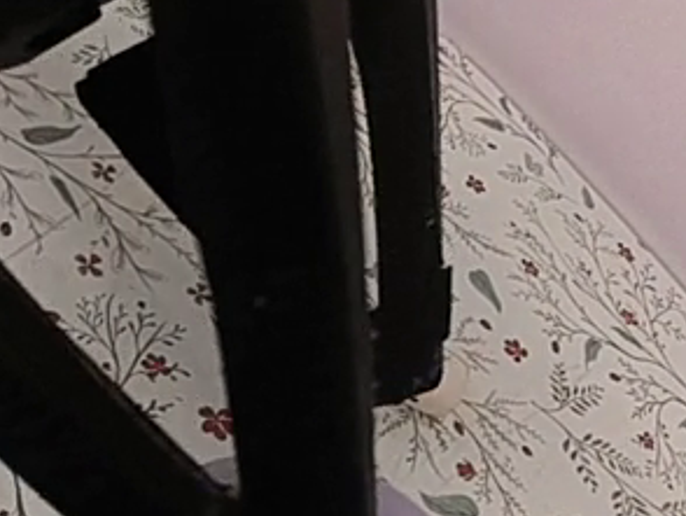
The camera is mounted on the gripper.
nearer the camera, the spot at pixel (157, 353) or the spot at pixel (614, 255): spot at pixel (157, 353)
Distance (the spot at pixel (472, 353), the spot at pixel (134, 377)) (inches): 7.7
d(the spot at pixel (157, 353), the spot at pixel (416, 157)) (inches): 9.6
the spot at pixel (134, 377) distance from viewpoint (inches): 12.9
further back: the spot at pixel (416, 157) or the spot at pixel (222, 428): spot at pixel (222, 428)
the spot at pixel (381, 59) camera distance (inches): 4.8
